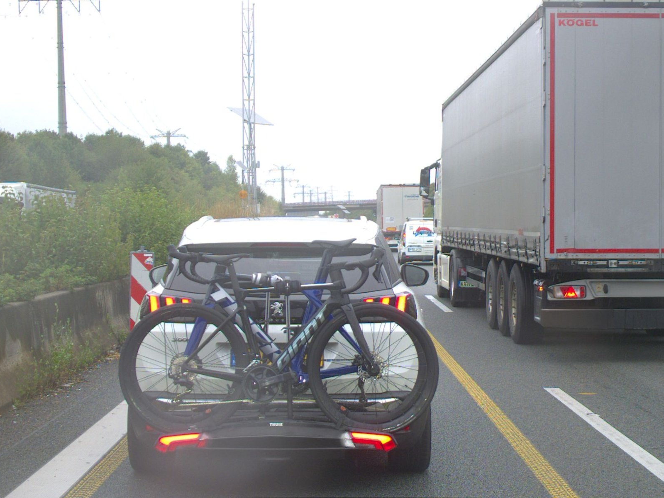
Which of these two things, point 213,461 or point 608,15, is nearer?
point 213,461

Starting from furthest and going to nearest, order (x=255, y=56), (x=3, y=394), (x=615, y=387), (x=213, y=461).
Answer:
(x=255, y=56), (x=615, y=387), (x=3, y=394), (x=213, y=461)

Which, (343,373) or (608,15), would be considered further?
(608,15)

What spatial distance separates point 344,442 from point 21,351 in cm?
586

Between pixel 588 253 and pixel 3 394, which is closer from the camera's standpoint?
pixel 3 394

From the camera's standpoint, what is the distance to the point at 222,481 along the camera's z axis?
715cm

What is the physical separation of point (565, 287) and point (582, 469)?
21.4 ft

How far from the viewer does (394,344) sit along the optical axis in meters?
7.92

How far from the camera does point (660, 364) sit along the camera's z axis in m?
15.5

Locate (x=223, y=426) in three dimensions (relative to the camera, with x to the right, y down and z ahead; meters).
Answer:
(-0.55, 0.89, 7.19)

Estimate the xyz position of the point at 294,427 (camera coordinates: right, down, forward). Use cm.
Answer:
(-19, 89, 717)

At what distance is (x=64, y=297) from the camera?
14390 mm

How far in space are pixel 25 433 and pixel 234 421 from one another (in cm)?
367

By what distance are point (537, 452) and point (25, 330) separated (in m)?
5.08

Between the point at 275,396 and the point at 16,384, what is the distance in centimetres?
522

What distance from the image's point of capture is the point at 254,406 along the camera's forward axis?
7.18m

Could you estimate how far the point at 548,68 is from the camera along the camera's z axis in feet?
49.7

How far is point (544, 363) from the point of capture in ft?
52.7

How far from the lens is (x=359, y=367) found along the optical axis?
7882 mm

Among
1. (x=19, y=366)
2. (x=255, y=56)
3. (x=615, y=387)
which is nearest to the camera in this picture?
(x=19, y=366)

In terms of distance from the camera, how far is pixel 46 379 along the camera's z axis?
12.3 metres

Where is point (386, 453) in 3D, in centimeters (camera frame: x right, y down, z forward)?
(27, 103, 719)

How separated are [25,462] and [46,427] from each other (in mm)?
1640
